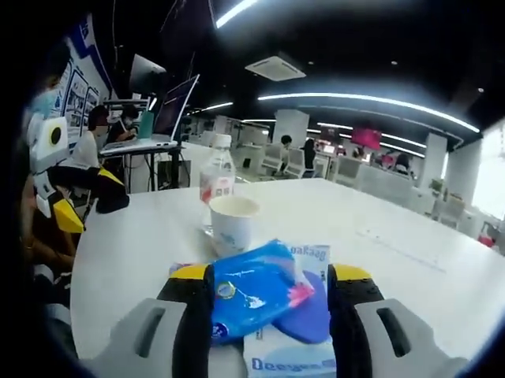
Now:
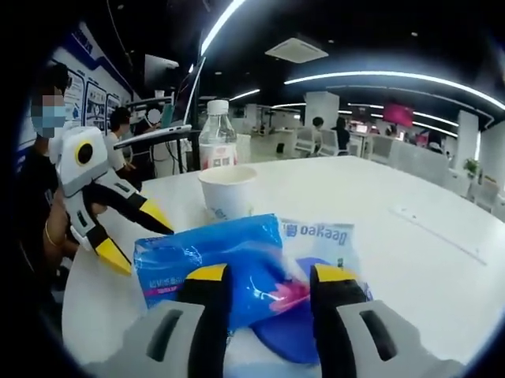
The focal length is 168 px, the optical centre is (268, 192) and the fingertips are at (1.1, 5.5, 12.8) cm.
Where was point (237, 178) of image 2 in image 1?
[245, 210]
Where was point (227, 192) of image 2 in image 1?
[238, 223]
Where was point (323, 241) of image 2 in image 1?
[308, 258]
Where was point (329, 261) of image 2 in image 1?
[314, 272]
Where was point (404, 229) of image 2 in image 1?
[369, 247]
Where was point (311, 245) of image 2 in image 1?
[299, 261]
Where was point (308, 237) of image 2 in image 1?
[296, 255]
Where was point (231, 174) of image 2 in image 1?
[238, 206]
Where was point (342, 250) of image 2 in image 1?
[322, 265]
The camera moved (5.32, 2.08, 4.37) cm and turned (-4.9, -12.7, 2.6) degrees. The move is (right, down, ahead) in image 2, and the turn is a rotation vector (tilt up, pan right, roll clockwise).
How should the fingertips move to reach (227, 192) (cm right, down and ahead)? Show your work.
Same point in image 1: (238, 223)
Lens distortion: small
With the camera's turn undone = (238, 223) rotated by (4.9, 12.7, -2.6) degrees = (277, 208)
Shift in x = 277 - 227 = 50 px
Pixels from centre = 277 - 268 = 9 px
Depth = (focal length * move right - pixels from centre * move ahead) / shift = (168 * 5.32 - 9 * 4.37) / 50 = (893.76 - 39.33) / 50 = 854.43 / 50 = 17.1 cm
Right of the camera = (x - centre x) * depth / focal length = (227 - 268) * 17.1 / 168 = -4.2 cm
Down from the camera = (y - centre y) * depth / focal length = (192 - 192) * 17.1 / 168 = 0.0 cm
From the fingertips = (right, down, depth) - fingertips = (-4.2, 0.0, 17.1) - (1.1, 5.5, 12.8) = (-5.3, -5.5, 4.3) cm
Between the fingers? no
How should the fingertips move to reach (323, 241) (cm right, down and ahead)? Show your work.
Same point in image 1: (308, 258)
Lens distortion: small
With the camera's turn undone = (308, 258) rotated by (4.9, 12.7, -2.6) degrees = (351, 244)
Shift in x = 351 - 323 = 28 px
Pixels from centre = 351 - 268 = 83 px
Depth = (focal length * move right - pixels from centre * move ahead) / shift = (168 * 5.32 - 83 * 4.37) / 28 = (893.76 - 362.71) / 28 = 531.05 / 28 = 19.0 cm
Right of the camera: about 6.7 cm
Down from the camera: about 5.9 cm
From the fingertips = (right, down, depth) - fingertips = (6.7, 5.9, 19.0) - (1.1, 5.5, 12.8) = (5.6, 0.4, 6.2) cm
Between the fingers? no
